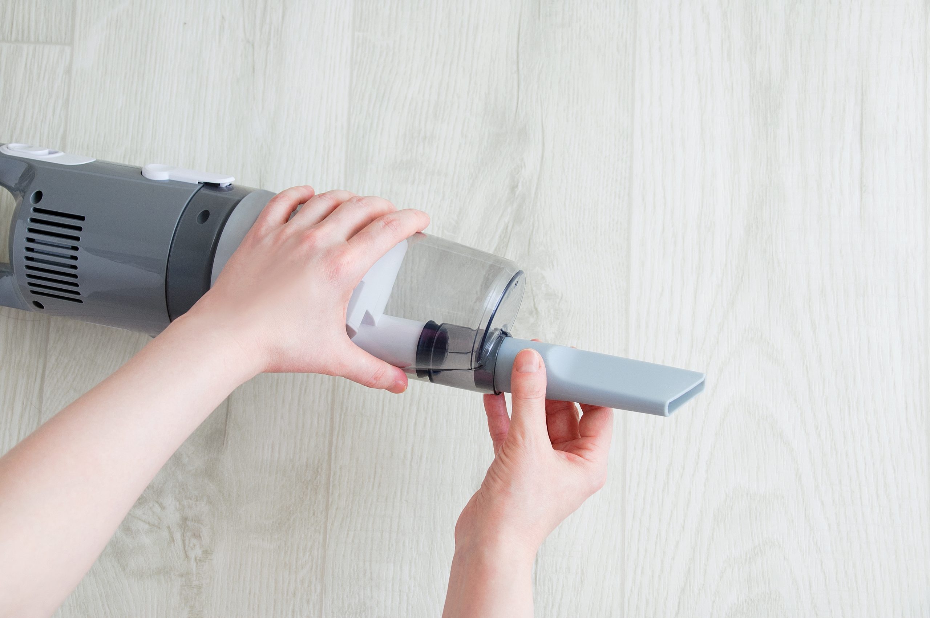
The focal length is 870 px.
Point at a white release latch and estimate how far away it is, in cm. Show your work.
Position in the image: (183, 175)
Opposite edges: (142, 169), (234, 179)
Span in pixels = √((234 − 142)² + (179 − 169)²) = 93 px
True span ≈ 5.3 cm
Distance = focal length × true span ÷ span in pixels = 870 × 5.3 ÷ 93 = 49.6 cm
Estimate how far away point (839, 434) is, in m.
0.564
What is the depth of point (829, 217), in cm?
58.7
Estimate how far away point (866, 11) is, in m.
0.606
